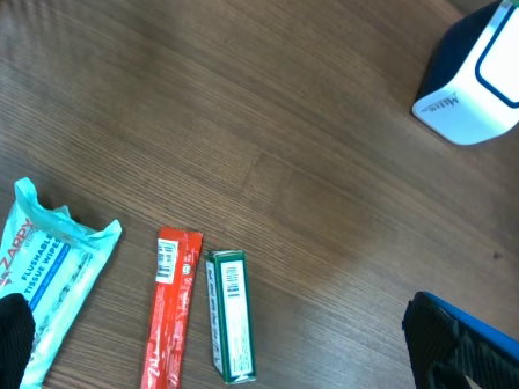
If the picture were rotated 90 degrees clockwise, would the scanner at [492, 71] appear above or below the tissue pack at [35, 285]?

below

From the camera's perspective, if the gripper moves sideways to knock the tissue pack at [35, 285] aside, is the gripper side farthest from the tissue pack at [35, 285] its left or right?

right

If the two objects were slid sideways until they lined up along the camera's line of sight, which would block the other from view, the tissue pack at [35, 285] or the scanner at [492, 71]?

the tissue pack

